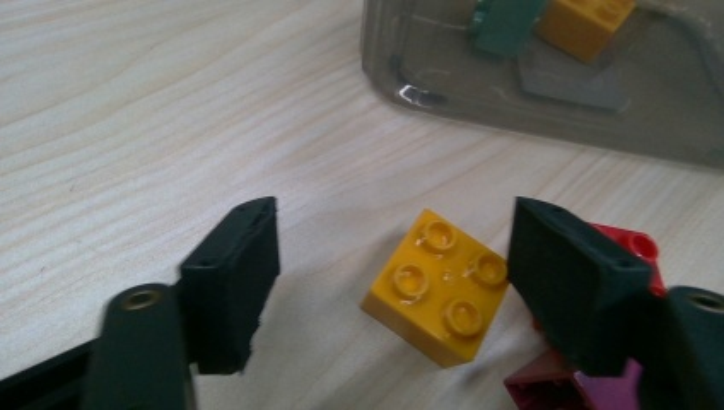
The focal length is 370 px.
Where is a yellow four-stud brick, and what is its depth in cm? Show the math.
Pixel: (439, 296)
Edge pixels: (408, 342), (476, 241)
Apparent size = √((476 - 408)² + (342 - 241)²) = 122 px
Physical size ≈ 3.5 cm
Depth = focal length × physical size / apparent size = 370 × 3.5 / 122 = 10.6 cm
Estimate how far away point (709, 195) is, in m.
0.157
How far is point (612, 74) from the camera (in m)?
0.182
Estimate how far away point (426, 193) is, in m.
0.137
